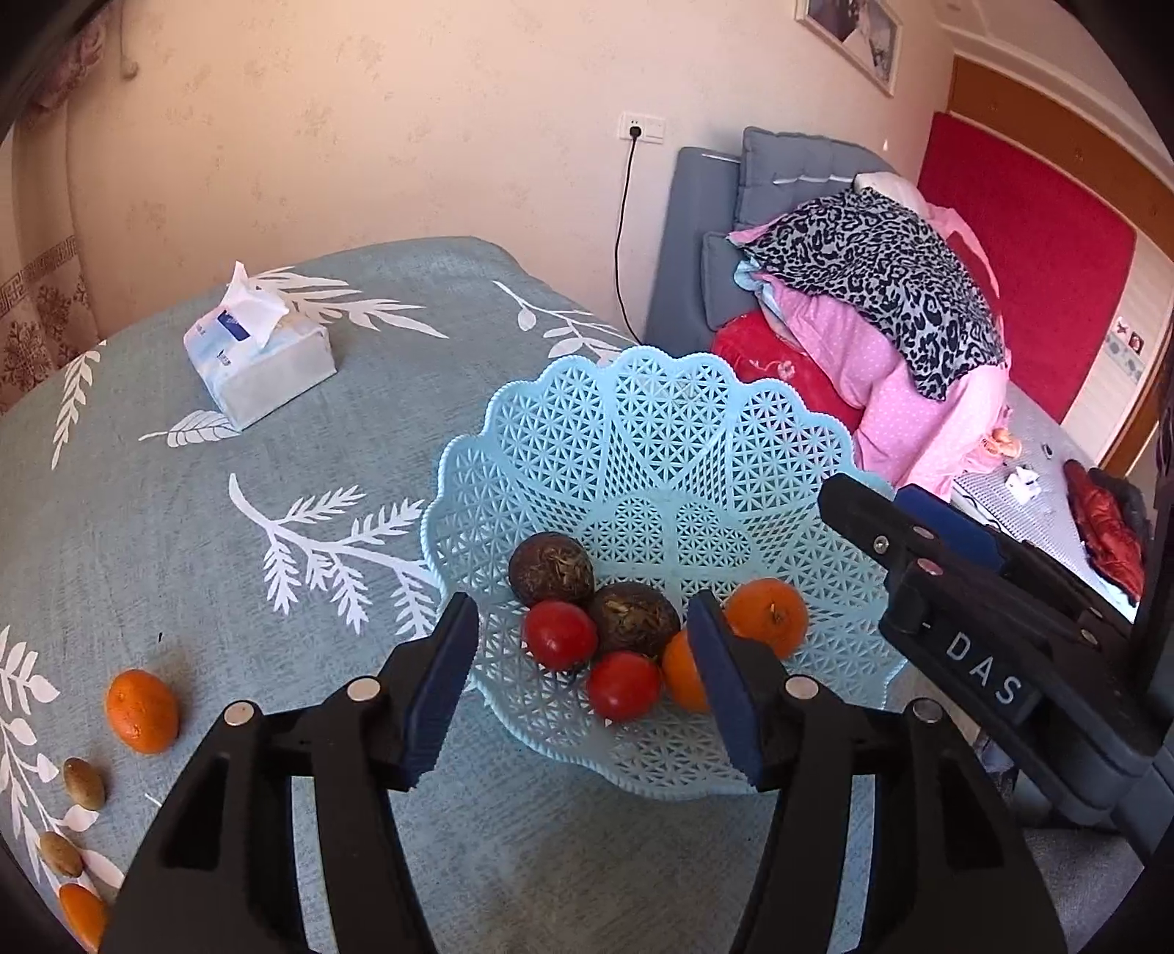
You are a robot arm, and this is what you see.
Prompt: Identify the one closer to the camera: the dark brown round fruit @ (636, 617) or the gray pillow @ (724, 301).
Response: The dark brown round fruit

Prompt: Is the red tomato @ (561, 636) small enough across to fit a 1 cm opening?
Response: No

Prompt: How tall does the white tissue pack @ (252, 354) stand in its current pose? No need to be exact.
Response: 6 cm

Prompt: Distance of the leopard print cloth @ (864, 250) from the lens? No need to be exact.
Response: 101 cm

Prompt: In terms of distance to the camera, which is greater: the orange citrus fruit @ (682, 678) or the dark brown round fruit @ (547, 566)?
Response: The dark brown round fruit

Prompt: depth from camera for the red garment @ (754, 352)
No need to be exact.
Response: 127 cm

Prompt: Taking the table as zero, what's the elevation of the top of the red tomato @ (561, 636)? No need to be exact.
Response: 3 cm

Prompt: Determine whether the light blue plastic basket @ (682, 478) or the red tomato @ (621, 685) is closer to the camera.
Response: The red tomato

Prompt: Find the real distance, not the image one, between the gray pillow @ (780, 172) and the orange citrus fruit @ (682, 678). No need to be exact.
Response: 156 cm

